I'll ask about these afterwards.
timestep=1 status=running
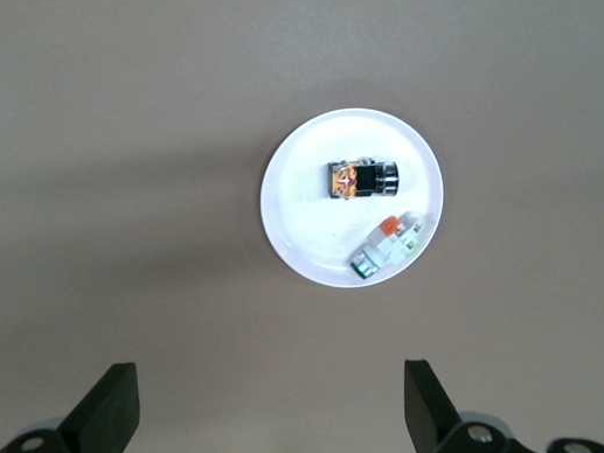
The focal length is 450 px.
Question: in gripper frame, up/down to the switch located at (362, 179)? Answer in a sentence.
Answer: The gripper's vertical error to the switch located at (362, 179), expressed in its own frame, is 0.052 metres up.

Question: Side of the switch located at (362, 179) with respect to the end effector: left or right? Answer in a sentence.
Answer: To line up with the switch located at (362, 179), the gripper must shift right.

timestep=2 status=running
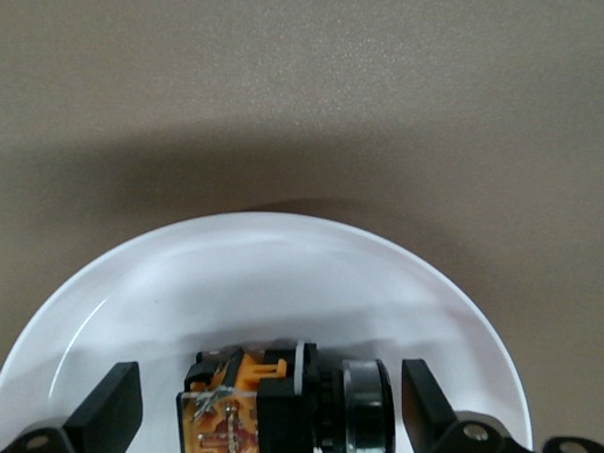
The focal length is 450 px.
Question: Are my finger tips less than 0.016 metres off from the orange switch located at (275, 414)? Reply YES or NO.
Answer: NO.

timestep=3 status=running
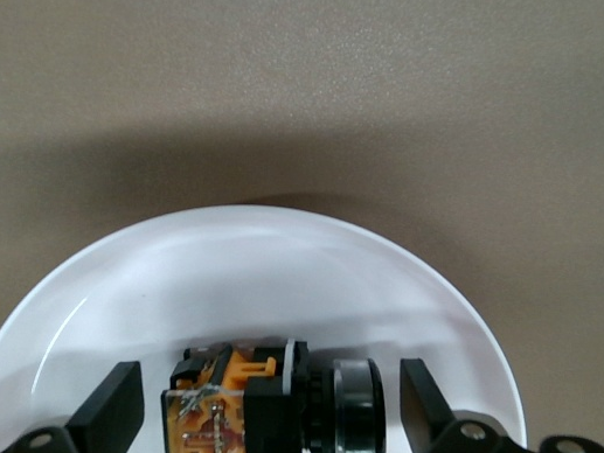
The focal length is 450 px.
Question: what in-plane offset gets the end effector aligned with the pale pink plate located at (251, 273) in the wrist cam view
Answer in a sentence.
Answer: The in-plane displacement between the gripper axis and the pale pink plate located at (251, 273) amounts to 0.006 metres left and 0.038 metres up.

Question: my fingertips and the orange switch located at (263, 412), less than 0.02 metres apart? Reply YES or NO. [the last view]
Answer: NO.

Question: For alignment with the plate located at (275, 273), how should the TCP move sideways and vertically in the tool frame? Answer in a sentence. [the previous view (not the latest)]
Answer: The end effector points straight at the plate located at (275, 273) after shifting 0.002 metres right and 0.037 metres up.

